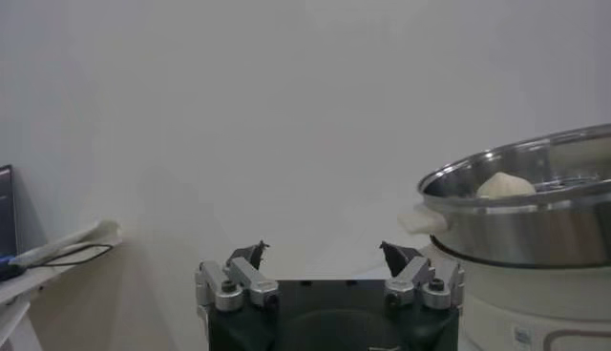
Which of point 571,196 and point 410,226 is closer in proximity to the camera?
point 571,196

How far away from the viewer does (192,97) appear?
2.171ft

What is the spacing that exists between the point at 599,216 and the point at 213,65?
2.114ft

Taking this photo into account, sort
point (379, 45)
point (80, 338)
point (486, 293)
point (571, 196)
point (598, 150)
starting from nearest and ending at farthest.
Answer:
point (571, 196) → point (486, 293) → point (598, 150) → point (379, 45) → point (80, 338)

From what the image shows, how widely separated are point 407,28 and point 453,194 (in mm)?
367

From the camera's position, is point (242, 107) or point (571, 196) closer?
point (571, 196)

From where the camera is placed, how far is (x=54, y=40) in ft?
2.178

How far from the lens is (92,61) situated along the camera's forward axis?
0.665m

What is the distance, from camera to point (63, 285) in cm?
72.9

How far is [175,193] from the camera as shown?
0.690 meters

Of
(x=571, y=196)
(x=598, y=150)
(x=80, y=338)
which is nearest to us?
(x=571, y=196)

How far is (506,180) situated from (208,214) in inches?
22.17

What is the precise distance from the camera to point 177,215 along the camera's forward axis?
69.7 centimetres

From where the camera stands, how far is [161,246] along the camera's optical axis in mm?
708

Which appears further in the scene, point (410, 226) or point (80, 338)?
point (80, 338)

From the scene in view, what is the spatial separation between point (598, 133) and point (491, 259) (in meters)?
0.291

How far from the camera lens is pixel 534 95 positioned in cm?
66.6

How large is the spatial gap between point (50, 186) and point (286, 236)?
54.6cm

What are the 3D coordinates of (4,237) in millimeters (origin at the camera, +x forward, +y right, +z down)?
(733, -706, 132)

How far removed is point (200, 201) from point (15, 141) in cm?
43.9

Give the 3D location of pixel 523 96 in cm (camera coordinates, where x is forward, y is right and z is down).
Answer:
(66.4, 46.4, -17.8)

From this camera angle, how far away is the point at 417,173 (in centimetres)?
67.6

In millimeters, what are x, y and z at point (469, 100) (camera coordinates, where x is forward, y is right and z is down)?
(658, 344, -168)
